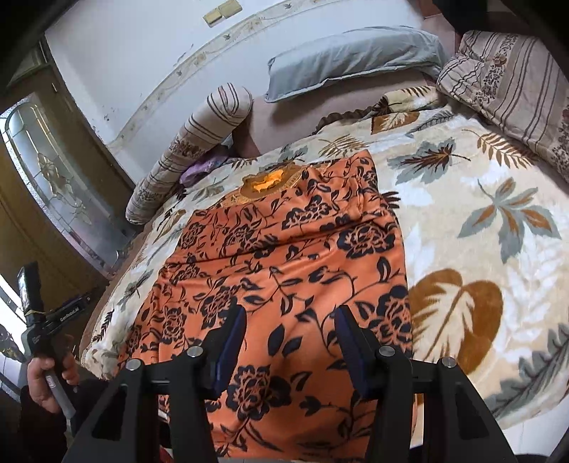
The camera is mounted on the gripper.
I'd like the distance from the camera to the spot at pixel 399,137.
0.391 m, roughly.

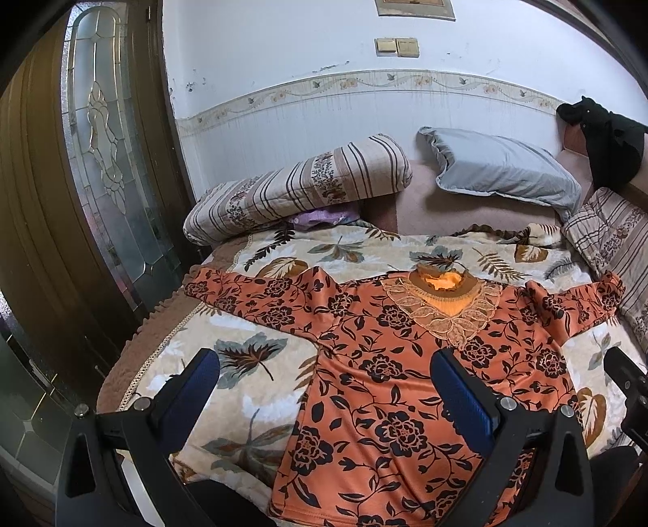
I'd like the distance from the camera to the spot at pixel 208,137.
0.992 m, roughly.

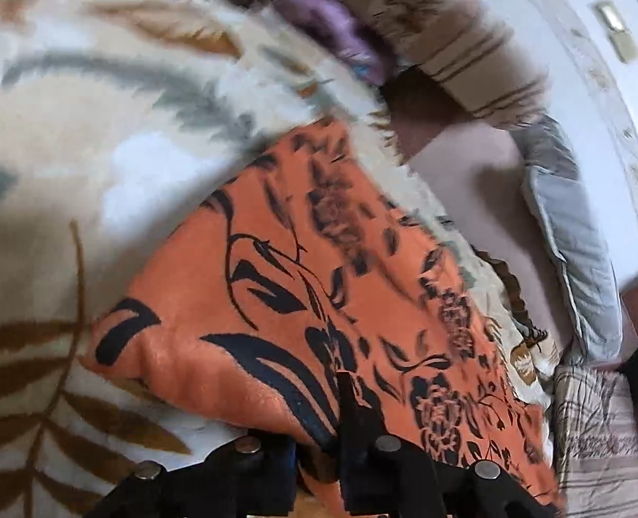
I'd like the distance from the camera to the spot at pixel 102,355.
0.071 m, roughly.

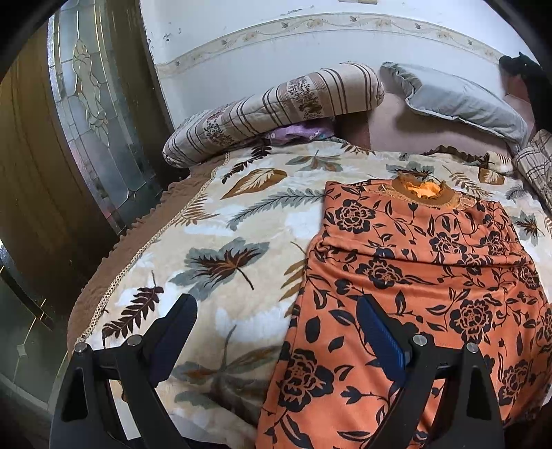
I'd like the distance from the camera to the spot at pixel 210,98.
0.901 m, roughly.

